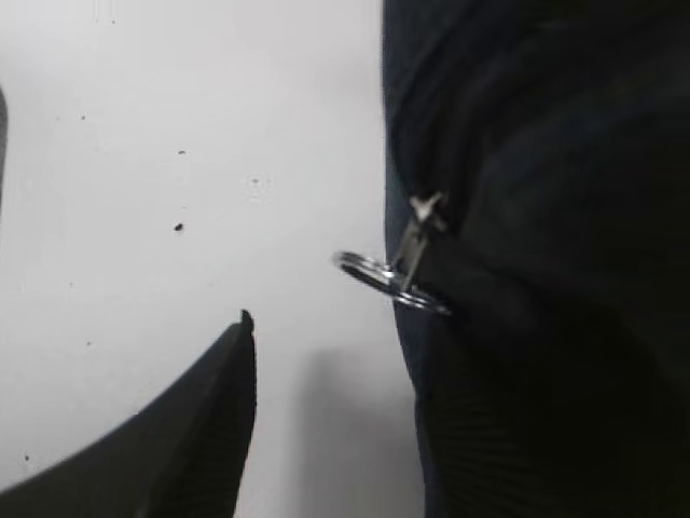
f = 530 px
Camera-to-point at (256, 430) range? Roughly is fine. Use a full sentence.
From the viewpoint of this photo, the point at (256, 430) is 16 centimetres away.

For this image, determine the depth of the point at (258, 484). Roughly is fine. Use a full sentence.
The range from the camera to the point at (258, 484) is 15 centimetres.

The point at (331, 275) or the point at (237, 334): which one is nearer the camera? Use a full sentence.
Of the point at (331, 275) and the point at (237, 334), the camera is closer to the point at (237, 334).

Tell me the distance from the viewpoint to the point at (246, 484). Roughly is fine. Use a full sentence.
Looking through the camera, the point at (246, 484) is about 15 centimetres away.

